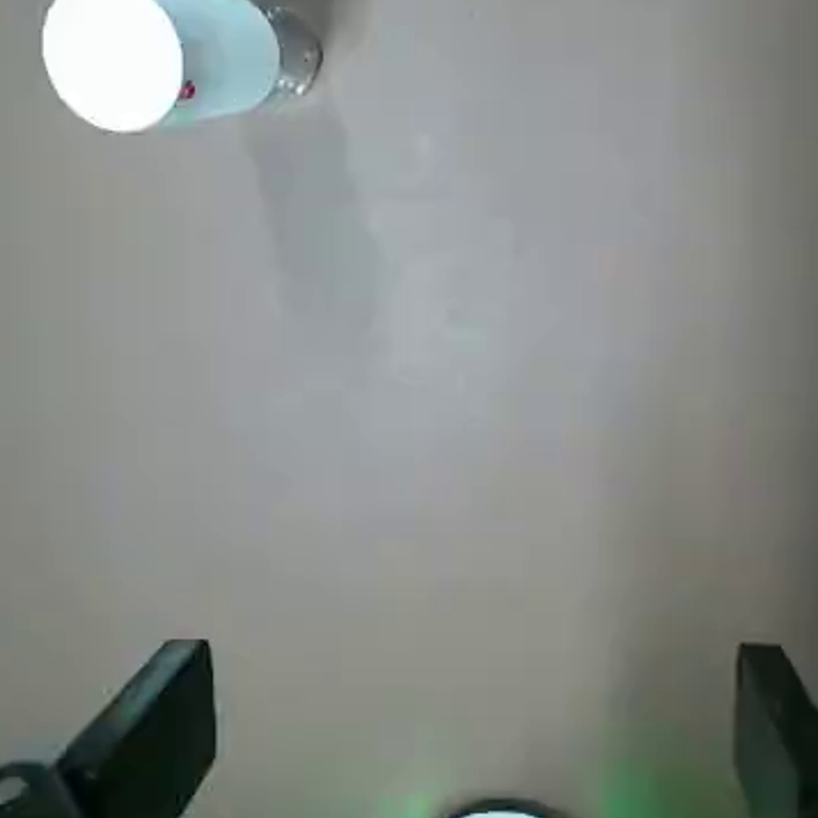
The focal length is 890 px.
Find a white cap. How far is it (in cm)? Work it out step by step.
Location: (108, 44)
Endpoints: (44, 54), (182, 54)
Apparent span = 182 - 44 = 138 px
Actual span ~ 5.8 cm
Distance from the camera = focal length * actual span / apparent span = 890 * 5.8 / 138 = 37.4 cm
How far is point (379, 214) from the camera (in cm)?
55.2
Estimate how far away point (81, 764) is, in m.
0.109
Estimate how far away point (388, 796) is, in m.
0.710
